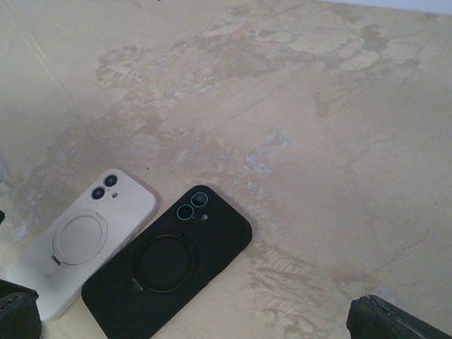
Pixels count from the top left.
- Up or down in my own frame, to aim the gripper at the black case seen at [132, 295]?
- down
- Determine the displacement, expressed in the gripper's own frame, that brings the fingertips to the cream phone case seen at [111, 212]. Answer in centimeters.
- left 8.0 cm, then down 8.9 cm, then forward 22.0 cm
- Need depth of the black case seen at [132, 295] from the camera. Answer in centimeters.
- about 28.8 cm
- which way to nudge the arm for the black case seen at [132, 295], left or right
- left
